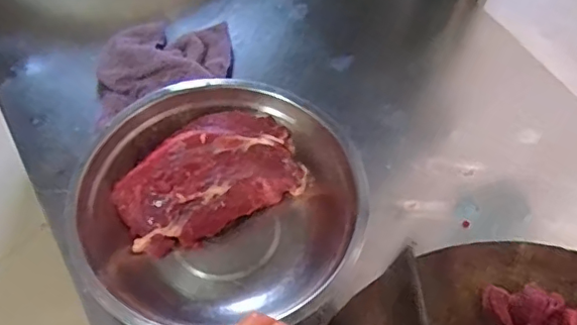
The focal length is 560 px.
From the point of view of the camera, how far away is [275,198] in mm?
578

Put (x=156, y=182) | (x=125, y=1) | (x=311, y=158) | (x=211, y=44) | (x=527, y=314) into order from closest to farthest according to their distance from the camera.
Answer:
(x=527, y=314) < (x=156, y=182) < (x=311, y=158) < (x=211, y=44) < (x=125, y=1)

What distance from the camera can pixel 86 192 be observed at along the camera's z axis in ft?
1.708

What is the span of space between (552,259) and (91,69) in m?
0.540

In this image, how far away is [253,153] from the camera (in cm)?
56.6

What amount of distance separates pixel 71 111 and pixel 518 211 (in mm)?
661

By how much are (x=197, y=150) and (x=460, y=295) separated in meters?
0.275

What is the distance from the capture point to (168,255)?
0.562 metres

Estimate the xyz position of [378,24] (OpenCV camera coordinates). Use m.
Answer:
(0.141, -0.214, 0.879)

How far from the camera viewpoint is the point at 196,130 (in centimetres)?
55.2

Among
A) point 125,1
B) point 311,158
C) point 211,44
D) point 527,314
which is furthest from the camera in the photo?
point 125,1

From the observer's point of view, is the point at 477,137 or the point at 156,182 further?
the point at 477,137

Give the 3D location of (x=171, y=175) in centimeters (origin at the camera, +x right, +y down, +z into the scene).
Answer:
(-11.1, 1.2, 53.7)

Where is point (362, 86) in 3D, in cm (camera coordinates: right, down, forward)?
(9.1, -9.3, 69.0)

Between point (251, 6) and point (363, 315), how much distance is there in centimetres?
44.1

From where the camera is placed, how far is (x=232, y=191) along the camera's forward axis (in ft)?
1.791

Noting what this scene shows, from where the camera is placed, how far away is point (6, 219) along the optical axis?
4.608 ft

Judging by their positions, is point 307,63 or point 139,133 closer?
point 139,133

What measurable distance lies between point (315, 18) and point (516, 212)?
43.5 cm

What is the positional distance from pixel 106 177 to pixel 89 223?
4.7 cm

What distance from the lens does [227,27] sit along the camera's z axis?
708 mm

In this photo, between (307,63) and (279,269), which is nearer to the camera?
(279,269)

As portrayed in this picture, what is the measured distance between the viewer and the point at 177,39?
27.26 inches
